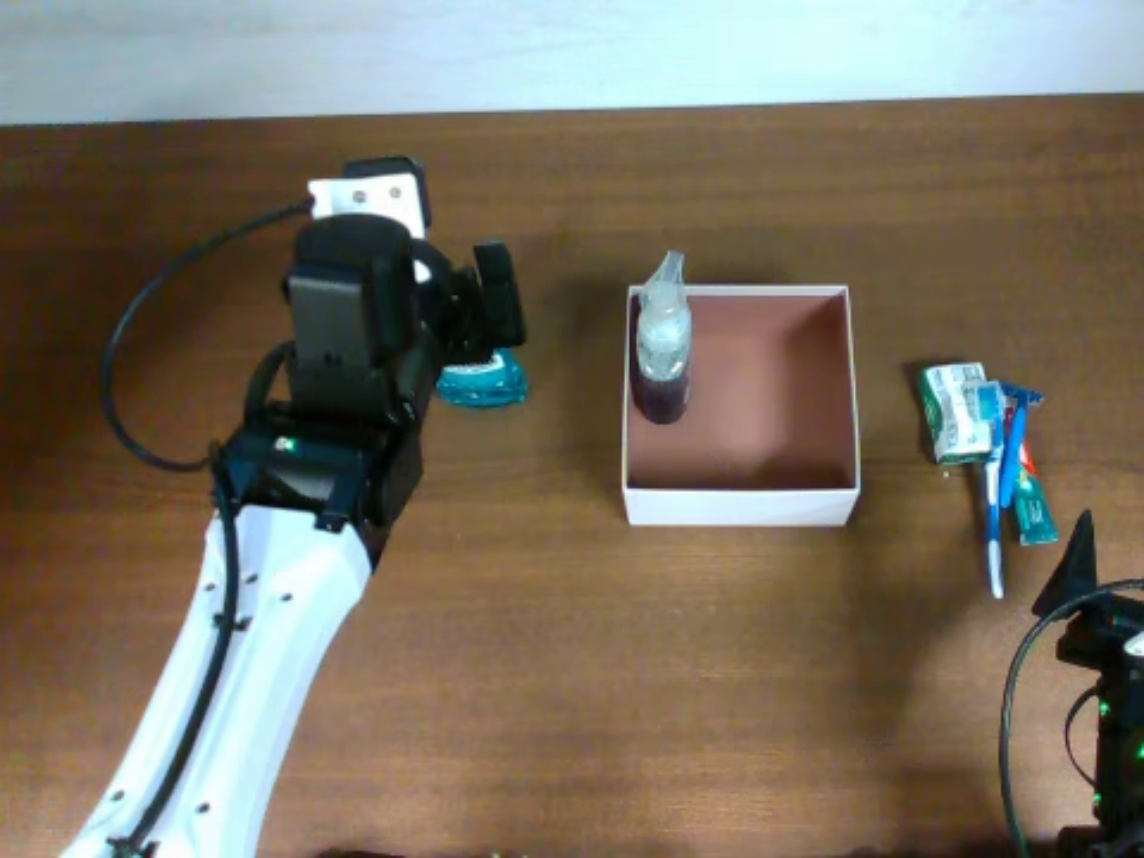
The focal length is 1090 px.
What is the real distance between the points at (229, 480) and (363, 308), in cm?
10.2
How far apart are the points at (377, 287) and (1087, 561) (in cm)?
48.4
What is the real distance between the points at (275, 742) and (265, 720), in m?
0.015
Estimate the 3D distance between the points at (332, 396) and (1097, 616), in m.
0.485
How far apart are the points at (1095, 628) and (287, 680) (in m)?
0.491
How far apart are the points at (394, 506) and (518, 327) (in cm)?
19.2
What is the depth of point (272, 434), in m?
0.525
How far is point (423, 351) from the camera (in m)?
0.620
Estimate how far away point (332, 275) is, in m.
0.518
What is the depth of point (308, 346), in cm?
53.9
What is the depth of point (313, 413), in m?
0.562
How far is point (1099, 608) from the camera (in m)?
0.699
